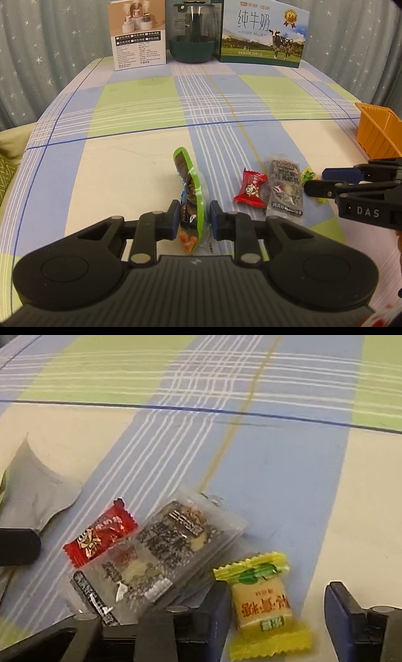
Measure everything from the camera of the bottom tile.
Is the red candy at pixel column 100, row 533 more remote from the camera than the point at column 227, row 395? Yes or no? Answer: no
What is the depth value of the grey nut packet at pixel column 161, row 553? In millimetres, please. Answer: around 176 millimetres
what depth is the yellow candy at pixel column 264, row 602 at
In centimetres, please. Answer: around 16.0 centimetres
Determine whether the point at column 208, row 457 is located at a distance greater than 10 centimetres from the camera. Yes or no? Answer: yes
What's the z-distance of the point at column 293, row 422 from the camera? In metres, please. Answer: around 0.250 metres
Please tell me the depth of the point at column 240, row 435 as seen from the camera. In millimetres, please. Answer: around 252 millimetres
